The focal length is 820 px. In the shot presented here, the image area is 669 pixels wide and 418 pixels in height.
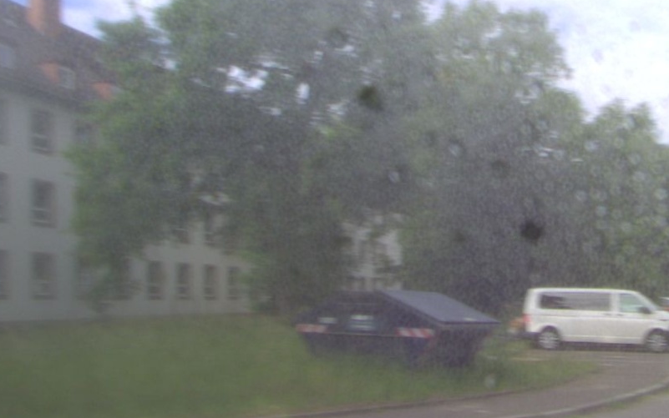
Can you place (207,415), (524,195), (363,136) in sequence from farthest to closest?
(524,195) → (363,136) → (207,415)

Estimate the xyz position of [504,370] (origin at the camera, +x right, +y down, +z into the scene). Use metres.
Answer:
(2.95, 2.71, 13.91)

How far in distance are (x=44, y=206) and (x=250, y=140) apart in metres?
13.2

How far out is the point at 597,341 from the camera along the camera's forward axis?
24802 mm

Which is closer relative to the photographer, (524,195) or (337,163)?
(337,163)

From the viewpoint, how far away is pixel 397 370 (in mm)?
12992

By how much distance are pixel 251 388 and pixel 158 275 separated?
4158cm

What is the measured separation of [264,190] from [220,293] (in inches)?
1148

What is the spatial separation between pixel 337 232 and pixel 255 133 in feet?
23.7

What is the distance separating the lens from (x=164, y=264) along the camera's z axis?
52468mm

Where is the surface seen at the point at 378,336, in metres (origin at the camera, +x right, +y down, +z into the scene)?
(0.76, 2.09, 13.93)

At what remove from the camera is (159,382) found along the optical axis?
38.8ft

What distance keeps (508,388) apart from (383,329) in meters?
2.32

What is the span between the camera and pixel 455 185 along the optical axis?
44929 mm

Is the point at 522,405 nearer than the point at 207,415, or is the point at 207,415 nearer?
the point at 207,415

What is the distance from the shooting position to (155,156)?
103ft

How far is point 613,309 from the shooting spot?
2464 centimetres

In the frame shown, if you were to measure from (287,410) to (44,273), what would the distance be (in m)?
36.7

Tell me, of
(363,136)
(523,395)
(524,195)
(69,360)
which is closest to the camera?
(523,395)

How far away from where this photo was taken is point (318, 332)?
48.6 ft

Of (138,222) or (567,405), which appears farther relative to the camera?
(138,222)

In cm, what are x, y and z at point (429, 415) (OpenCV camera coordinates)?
(129, 272, 1097)

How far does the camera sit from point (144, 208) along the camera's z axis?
1194 inches
